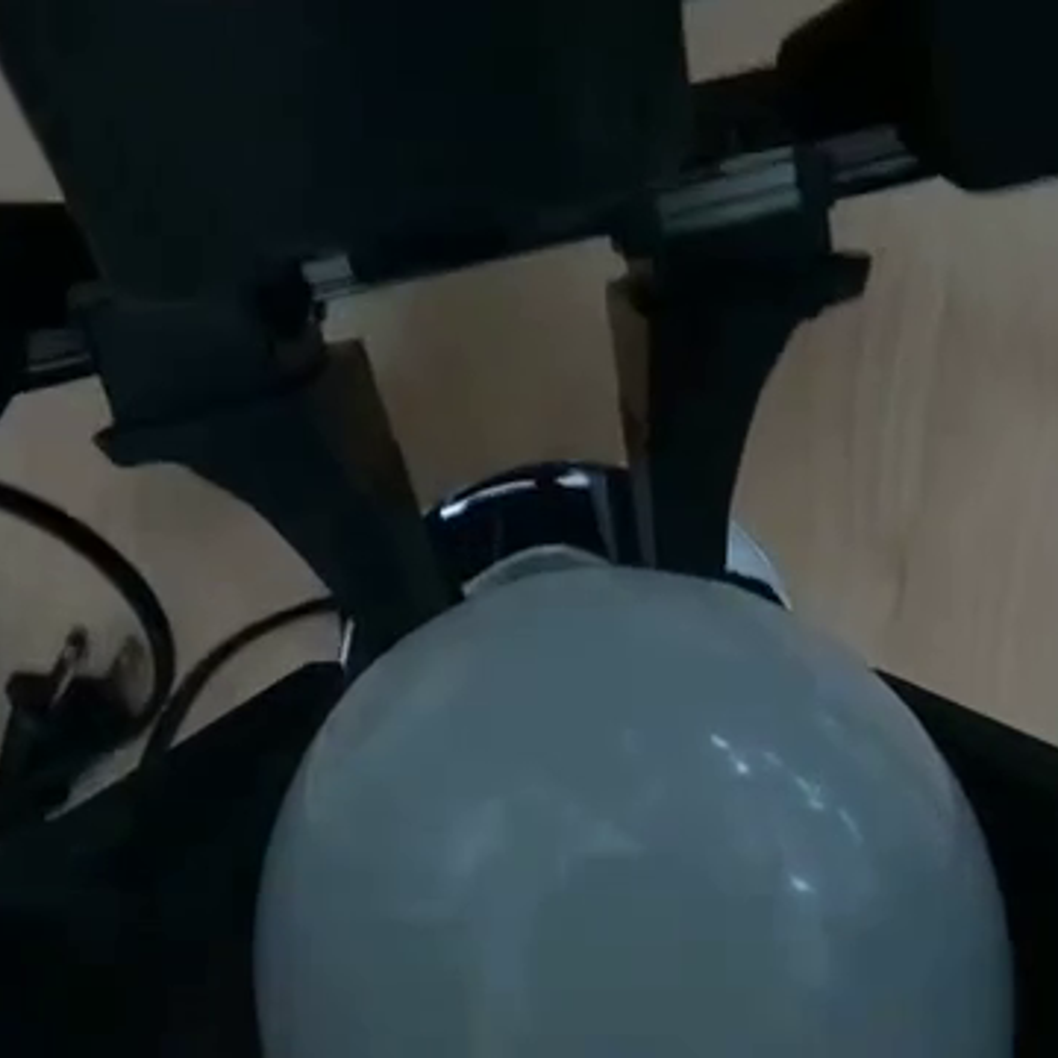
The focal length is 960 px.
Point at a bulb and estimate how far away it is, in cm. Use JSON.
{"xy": [639, 824], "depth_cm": 6.6}
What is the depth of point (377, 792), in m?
0.07
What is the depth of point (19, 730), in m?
0.21
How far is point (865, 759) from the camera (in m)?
0.07
